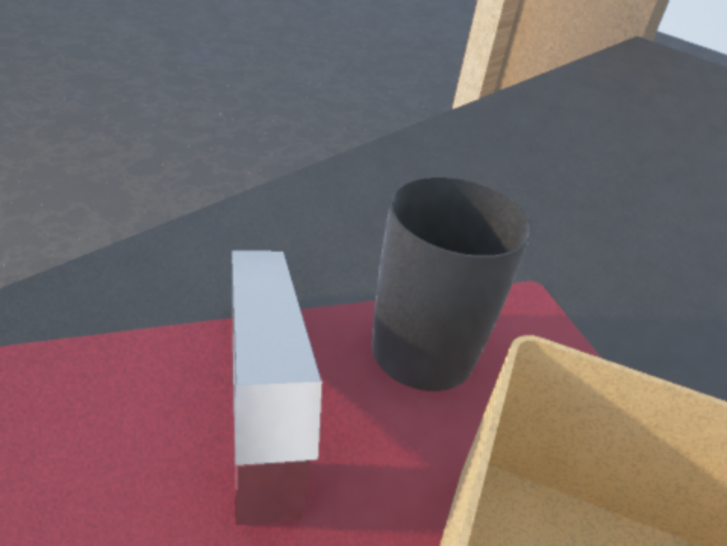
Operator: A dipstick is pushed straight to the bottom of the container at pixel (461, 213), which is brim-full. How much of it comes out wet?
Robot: Roughly 14 centimeters
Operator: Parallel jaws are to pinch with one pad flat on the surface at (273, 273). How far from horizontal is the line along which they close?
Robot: Roughly 70°
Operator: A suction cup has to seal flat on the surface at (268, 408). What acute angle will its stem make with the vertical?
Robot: Roughly 70°
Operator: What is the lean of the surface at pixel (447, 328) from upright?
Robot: Roughly 3°
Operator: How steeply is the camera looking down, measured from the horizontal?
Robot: Roughly 38°
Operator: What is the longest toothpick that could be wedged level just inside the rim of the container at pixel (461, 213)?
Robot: Roughly 10 centimeters
